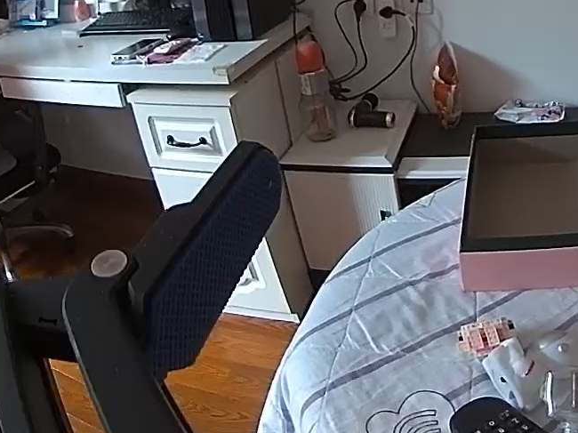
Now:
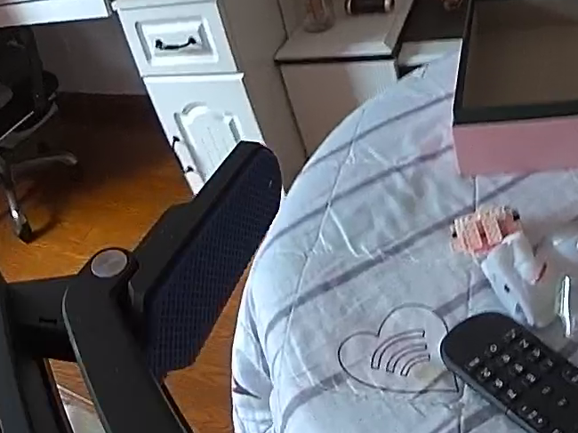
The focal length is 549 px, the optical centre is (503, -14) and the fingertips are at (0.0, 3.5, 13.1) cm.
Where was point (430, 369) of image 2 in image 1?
out of view
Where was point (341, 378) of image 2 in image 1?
out of view
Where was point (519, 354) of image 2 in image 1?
[511, 428]
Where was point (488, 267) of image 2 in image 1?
[488, 363]
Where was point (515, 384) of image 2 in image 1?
out of view
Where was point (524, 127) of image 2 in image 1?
[519, 254]
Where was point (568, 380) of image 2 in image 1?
out of view
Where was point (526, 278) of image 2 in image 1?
[518, 372]
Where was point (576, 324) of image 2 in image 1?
[556, 406]
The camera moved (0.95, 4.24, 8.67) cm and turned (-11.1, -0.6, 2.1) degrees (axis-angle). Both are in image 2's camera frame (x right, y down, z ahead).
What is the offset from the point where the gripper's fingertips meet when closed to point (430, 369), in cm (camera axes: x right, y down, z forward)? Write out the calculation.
Match in image 1: out of view, so can't triangulate
Estimated depth ≈ 23.0 cm
Right of the camera ≈ -3.7 cm
Down from the camera ≈ 19.6 cm
Offset = (right, down, depth) - fingertips = (-3.7, 19.6, 23.0) - (0.0, 3.5, 13.1) = (-3.7, 16.1, 9.9) cm
If I closed now, would that point be between the fingertips? no
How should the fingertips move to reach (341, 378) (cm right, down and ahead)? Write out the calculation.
Match in image 1: out of view, so can't triangulate
Estimated depth ≈ 22.4 cm
Right of the camera ≈ -8.4 cm
Down from the camera ≈ 20.5 cm
Offset = (right, down, depth) - fingertips = (-8.4, 20.5, 22.4) - (0.0, 3.5, 13.1) = (-8.4, 17.0, 9.3) cm
If I closed now, would that point be between the fingertips? no
